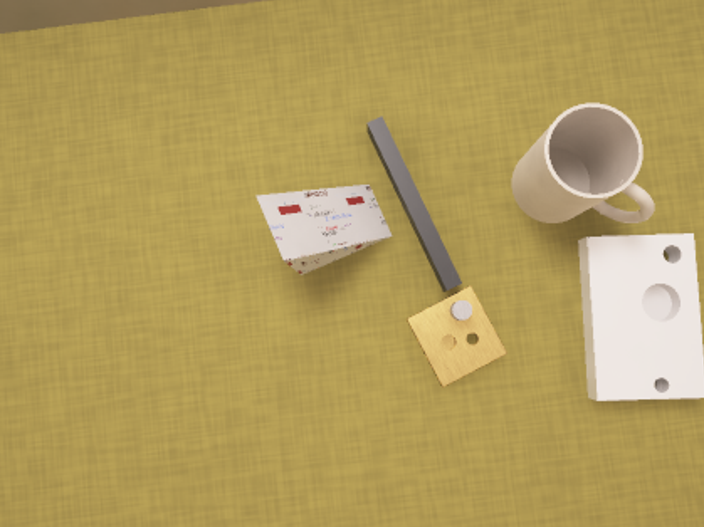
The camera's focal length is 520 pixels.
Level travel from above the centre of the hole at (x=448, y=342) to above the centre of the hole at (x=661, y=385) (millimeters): 183
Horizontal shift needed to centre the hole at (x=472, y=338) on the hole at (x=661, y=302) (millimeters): 164
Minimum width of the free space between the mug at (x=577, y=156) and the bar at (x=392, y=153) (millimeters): 82
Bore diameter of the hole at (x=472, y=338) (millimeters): 11
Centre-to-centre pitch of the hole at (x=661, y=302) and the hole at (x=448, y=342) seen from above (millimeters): 185
